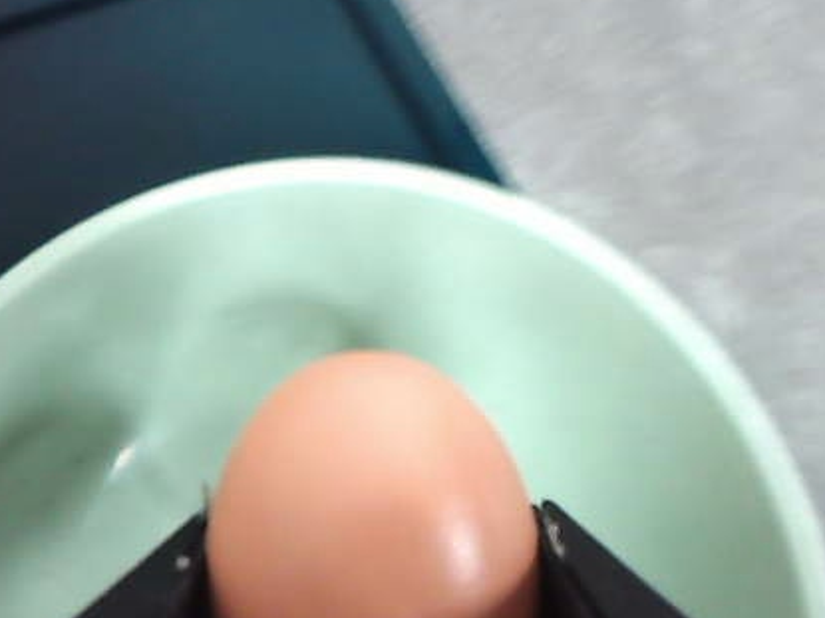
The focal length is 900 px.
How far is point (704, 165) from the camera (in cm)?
23.2
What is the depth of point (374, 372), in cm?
11.1
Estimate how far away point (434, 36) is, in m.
0.218
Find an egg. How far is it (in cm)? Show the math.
Location: (372, 567)
Edge pixels: (211, 574), (535, 574)
Size in the image = 535 - 211 = 324 px
Real size ≈ 3.8 cm
Distance = focal length × real size / size in the image = 900 × 3.8 / 324 = 10.6 cm
